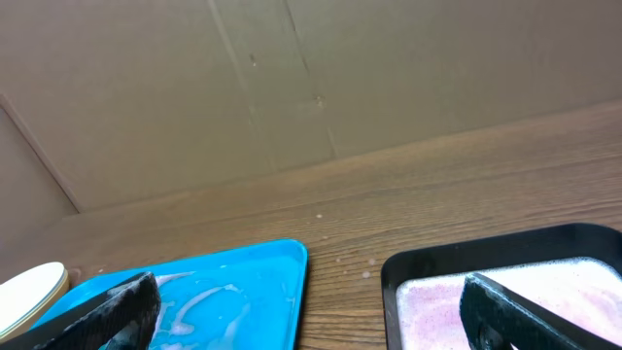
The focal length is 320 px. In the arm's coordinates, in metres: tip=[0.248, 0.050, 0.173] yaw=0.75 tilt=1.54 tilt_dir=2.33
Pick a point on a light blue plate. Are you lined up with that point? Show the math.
Light blue plate: at (231, 290)
Going straight down, the gripper lands: below the image
Offset right in the image ≈ -0.166 m
Offset up in the image ≈ 0.219 m
Image right, in the arm's axes = (cos(yaw), sin(yaw)) = (cos(0.75), sin(0.75)) = (0.732, 0.682)
Image up, in the arm's axes = (-sin(yaw), cos(yaw)) = (-0.682, 0.732)
Move = offset right × image right + offset up × image up = -0.166 × (0.732, 0.682) + 0.219 × (-0.682, 0.732) = (-0.271, 0.047) m
Goal = tip + move = (0.248, 0.050) + (-0.271, 0.047) = (-0.023, 0.097) m
Length of the move = √((-0.271)² + 0.047²) = 0.275 m
Lined up (within 0.02 m)? 0.275 ≥ 0.02, so no
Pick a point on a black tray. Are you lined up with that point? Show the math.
Black tray: at (573, 239)
Going straight down, the gripper lands: below the image
Offset right in the image ≈ 0.182 m
Offset up in the image ≈ 0.144 m
Image right, in the arm's axes = (cos(yaw), sin(yaw)) = (cos(0.75), sin(0.75)) = (0.732, 0.682)
Image up, in the arm's axes = (-sin(yaw), cos(yaw)) = (-0.682, 0.732)
Move = offset right × image right + offset up × image up = 0.182 × (0.732, 0.682) + 0.144 × (-0.682, 0.732) = (0.035, 0.230) m
Goal = tip + move = (0.248, 0.050) + (0.035, 0.230) = (0.283, 0.280) m
Length of the move = √(0.035² + 0.230²) = 0.233 m
Lined up (within 0.02 m)? 0.233 ≥ 0.02, so no
